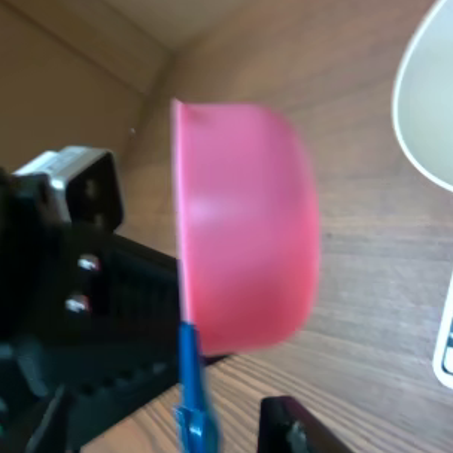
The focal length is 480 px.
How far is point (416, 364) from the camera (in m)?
0.292
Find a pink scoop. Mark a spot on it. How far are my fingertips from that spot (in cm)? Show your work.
Where the fingertips would meet: pixel (169, 418), depth ~ 9.5 cm
Pink scoop: pixel (246, 198), depth ~ 11.5 cm
Ahead = object depth - fingertip depth = 11.5 - 9.5 = 2.0 cm
Right of the fingertips ~ 1.8 cm
Down from the fingertips ~ -4.5 cm
Total distance = sqrt(ahead**2 + right**2 + down**2) = sqrt(2.0**2 + 1.8**2 + (-4.5)**2) = 5.2 cm
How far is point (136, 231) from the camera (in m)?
0.722
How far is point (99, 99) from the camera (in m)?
0.896
